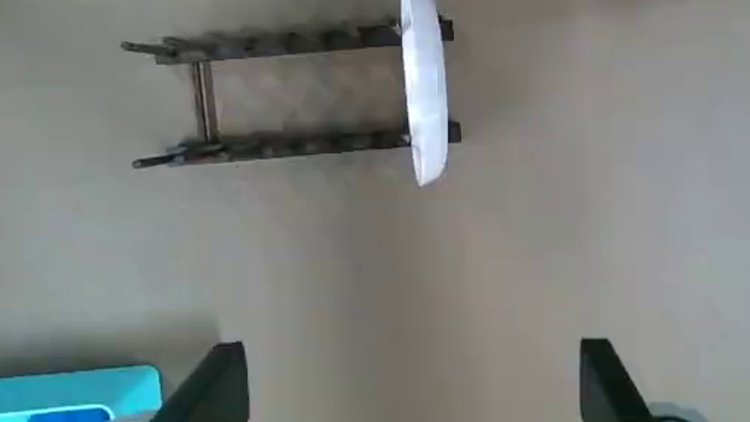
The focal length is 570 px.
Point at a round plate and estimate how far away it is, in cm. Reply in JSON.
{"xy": [423, 52], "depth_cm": 43.5}
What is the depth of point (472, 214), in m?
0.621
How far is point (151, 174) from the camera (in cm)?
61.4
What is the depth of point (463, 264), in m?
0.625
